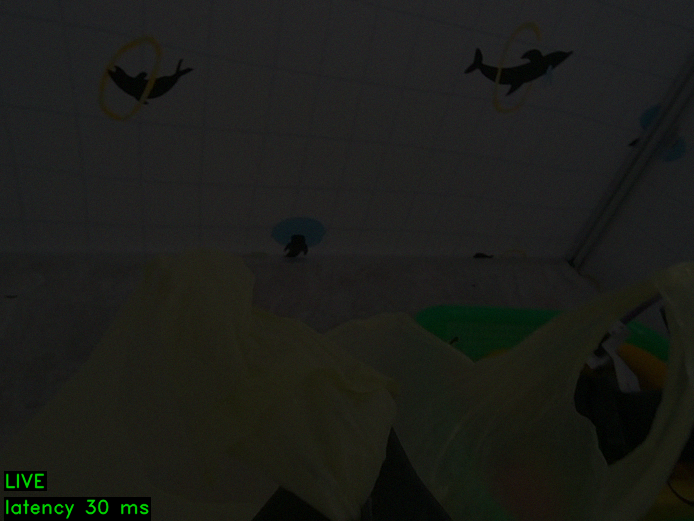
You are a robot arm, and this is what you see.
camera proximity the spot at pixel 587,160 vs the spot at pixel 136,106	The spot at pixel 136,106
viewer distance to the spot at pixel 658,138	77 centimetres
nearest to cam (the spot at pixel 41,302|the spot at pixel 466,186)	The spot at pixel 41,302
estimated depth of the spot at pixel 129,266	59 centimetres
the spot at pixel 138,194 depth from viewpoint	58 centimetres
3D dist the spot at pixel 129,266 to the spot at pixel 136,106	21 centimetres
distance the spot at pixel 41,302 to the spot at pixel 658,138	101 centimetres
